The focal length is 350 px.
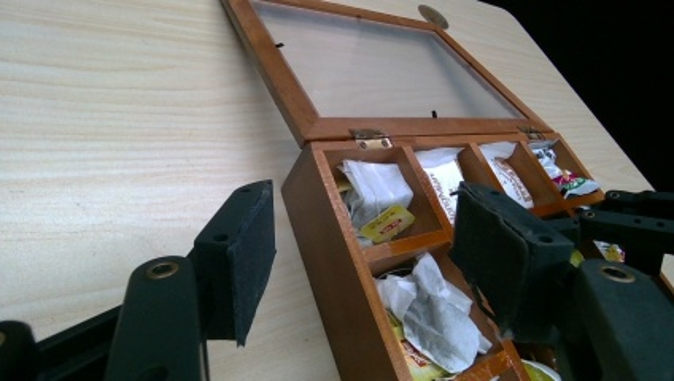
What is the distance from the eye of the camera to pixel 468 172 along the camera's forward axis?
0.24m

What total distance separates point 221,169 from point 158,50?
0.338 ft

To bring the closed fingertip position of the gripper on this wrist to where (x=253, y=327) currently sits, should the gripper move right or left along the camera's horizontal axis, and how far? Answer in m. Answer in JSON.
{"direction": "left", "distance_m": 0.051}

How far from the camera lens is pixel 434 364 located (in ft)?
0.49

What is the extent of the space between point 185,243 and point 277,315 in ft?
0.20

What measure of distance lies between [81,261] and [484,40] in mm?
536

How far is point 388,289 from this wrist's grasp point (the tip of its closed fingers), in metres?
0.07

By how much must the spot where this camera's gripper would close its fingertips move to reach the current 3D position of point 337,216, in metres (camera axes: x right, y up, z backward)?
(-0.009, -0.005, -0.051)

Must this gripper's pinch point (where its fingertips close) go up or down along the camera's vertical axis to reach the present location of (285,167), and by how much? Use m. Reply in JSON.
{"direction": "up", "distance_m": 0.023}

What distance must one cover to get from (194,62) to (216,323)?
22.3 centimetres

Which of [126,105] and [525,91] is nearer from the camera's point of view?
[126,105]

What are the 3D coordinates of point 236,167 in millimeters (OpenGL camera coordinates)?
(-63, 14, -214)

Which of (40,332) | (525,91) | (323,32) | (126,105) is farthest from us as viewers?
(525,91)

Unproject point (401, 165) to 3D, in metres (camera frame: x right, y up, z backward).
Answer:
(0.039, 0.015, -0.211)

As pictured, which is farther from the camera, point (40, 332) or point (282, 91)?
point (282, 91)

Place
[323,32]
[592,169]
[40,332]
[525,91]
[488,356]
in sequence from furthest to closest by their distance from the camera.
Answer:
[525,91], [592,169], [323,32], [488,356], [40,332]

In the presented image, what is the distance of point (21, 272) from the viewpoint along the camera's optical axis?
145 millimetres

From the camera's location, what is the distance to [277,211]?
21.0 cm

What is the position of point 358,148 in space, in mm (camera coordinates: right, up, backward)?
(12, 24, -195)

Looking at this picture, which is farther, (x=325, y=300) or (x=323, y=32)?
(x=323, y=32)

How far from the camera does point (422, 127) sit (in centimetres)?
23.5

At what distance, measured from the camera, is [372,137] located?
20.6 centimetres

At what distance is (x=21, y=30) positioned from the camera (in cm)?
20.1

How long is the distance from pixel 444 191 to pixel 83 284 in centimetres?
20.5

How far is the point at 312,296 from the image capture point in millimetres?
192

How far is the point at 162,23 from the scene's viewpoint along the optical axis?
0.824 ft

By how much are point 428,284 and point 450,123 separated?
13.3 centimetres
